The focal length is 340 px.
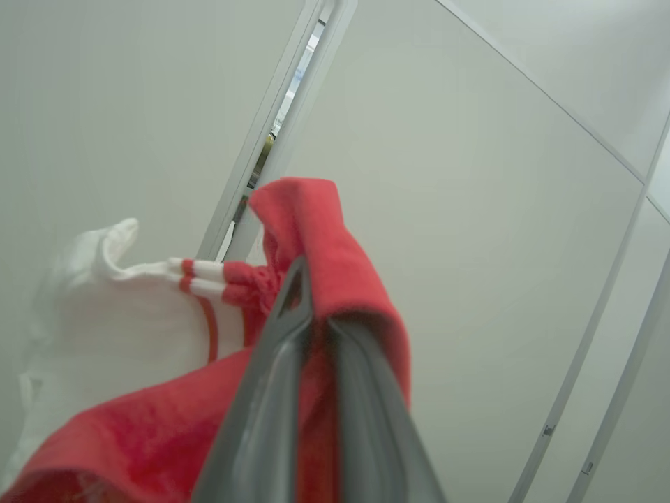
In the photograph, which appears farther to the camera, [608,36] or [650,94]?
[650,94]

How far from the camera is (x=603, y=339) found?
1.061 metres

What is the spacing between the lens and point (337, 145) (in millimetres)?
610

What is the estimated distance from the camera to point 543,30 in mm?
746

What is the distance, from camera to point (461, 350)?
0.851 meters

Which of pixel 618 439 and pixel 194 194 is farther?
pixel 618 439

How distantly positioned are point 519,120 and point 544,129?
0.091m

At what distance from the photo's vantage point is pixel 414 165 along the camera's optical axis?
68.5 cm

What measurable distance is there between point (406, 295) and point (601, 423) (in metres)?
0.794

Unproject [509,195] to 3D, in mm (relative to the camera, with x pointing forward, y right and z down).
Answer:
(813, 409, -131)

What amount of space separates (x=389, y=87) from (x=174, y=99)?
14.57 inches

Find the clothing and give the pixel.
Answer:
[325, 230]

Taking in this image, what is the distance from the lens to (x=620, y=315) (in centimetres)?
104.5

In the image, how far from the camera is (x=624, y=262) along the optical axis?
1.049 m

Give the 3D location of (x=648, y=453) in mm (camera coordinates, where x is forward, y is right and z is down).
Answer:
(881, 823, 532)

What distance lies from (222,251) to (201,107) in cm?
23.0

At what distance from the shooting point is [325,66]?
1.871 ft

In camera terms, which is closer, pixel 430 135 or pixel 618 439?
pixel 430 135
